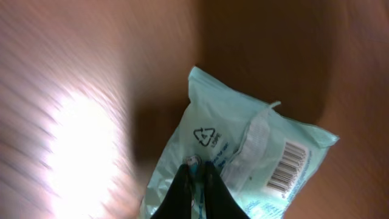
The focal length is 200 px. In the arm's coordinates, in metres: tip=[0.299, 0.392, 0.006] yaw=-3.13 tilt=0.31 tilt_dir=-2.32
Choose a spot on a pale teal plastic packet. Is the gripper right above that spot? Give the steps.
Pale teal plastic packet: pixel (243, 146)
Where the gripper would land: (191, 181)
Gap right in the picture ≈ 0.028 m
Gap up in the picture ≈ 0.015 m
Picture right, in the arm's axes = (cos(yaw), sin(yaw)) = (cos(-3.13), sin(-3.13)) = (-1.000, -0.012)
Picture up, in the arm's axes = (-sin(yaw), cos(yaw)) = (0.012, -1.000)
Move = gap right * picture right + gap up * picture up = 0.028 * (-1.000, -0.012) + 0.015 * (0.012, -1.000) = (-0.028, -0.015) m
Target = tip + move = (0.299, 0.392) + (-0.028, -0.015) = (0.271, 0.377) m
Distance to move = sqrt((-0.028)^2 + (-0.015)^2) = 0.032 m
Lined up (within 0.02 m)? 0.032 >= 0.02, so no
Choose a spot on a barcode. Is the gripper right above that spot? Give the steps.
Barcode: pixel (288, 167)
Where the gripper would land: (191, 181)
Gap right in the picture ≈ 0.055 m
Gap up in the picture ≈ 0.001 m
Picture right, in the arm's axes = (cos(yaw), sin(yaw)) = (cos(-3.13), sin(-3.13)) = (-1.000, -0.012)
Picture up, in the arm's axes = (-sin(yaw), cos(yaw)) = (0.012, -1.000)
Move = gap right * picture right + gap up * picture up = 0.055 * (-1.000, -0.012) + 0.001 * (0.012, -1.000) = (-0.055, -0.002) m
Target = tip + move = (0.299, 0.392) + (-0.055, -0.002) = (0.244, 0.390) m
Distance to move = sqrt((-0.055)^2 + (-0.002)^2) = 0.055 m
Lined up (within 0.02 m)? 0.055 >= 0.02, so no
